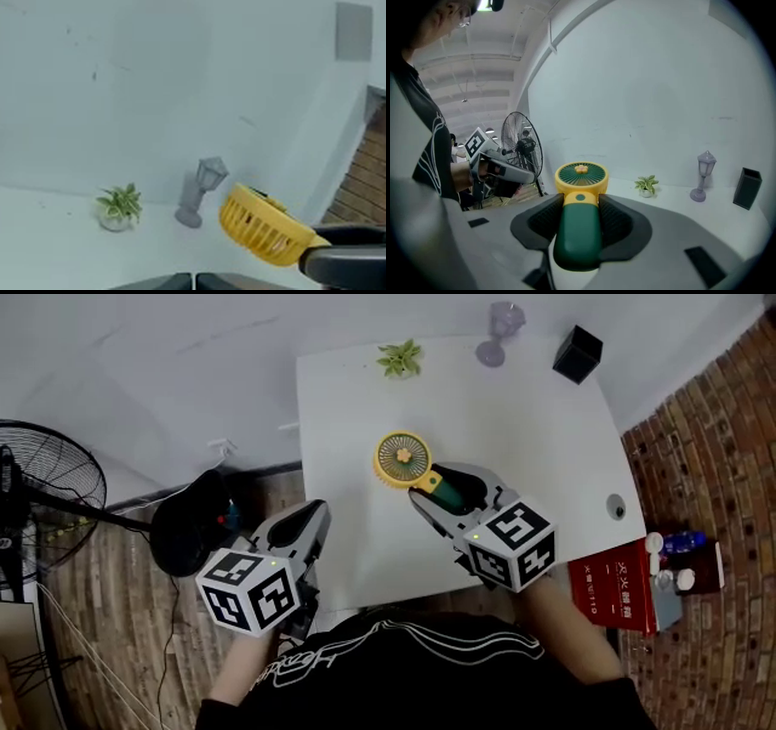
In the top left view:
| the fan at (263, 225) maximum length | 74 mm |
